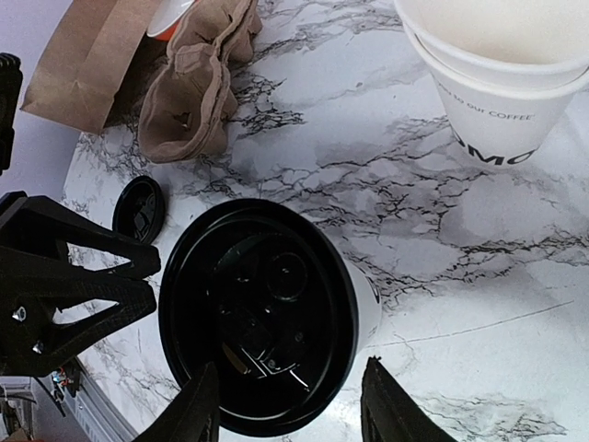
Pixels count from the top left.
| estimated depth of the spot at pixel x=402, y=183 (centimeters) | 20.7 |
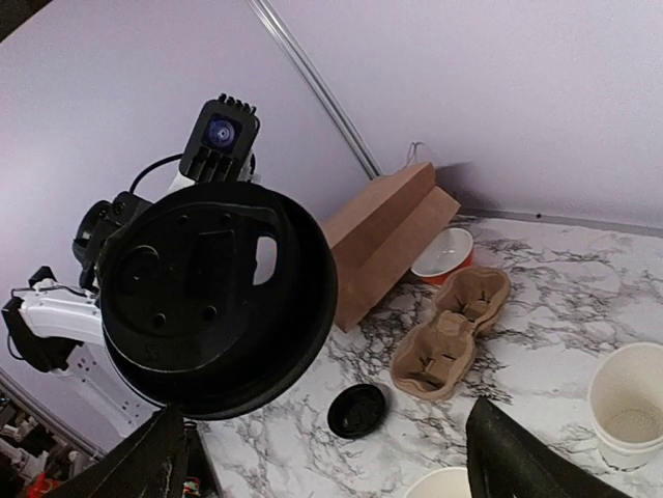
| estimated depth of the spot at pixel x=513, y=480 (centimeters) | 6.4 |
